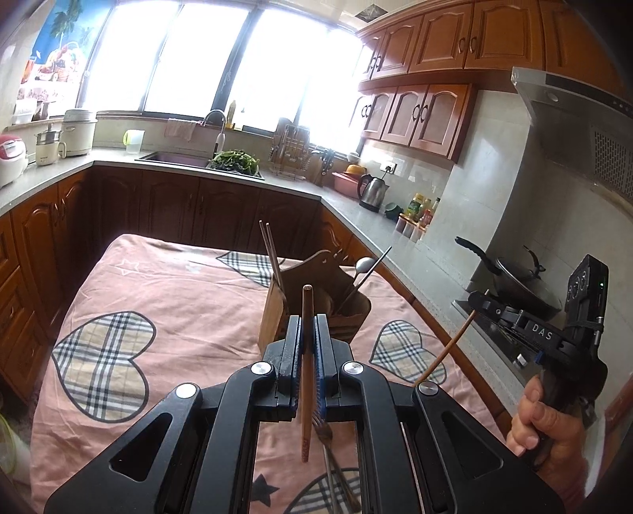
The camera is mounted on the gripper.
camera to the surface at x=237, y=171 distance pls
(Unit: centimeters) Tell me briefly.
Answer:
The camera is separated from the surface at x=237, y=171 by 138.5 centimeters.
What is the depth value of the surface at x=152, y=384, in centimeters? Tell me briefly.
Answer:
The surface at x=152, y=384 is at a depth of 25.1 centimeters.
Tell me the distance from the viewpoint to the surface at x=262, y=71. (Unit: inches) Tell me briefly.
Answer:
The surface at x=262, y=71 is at a depth of 61.0 inches.
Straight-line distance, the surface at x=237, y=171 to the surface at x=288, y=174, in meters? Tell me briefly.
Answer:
From the surface at x=237, y=171 to the surface at x=288, y=174 it is 0.434 meters.
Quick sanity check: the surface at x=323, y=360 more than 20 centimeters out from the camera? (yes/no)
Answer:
No.
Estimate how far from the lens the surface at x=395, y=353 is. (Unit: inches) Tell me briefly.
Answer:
In camera coordinates, the surface at x=395, y=353 has a depth of 18.6 inches.
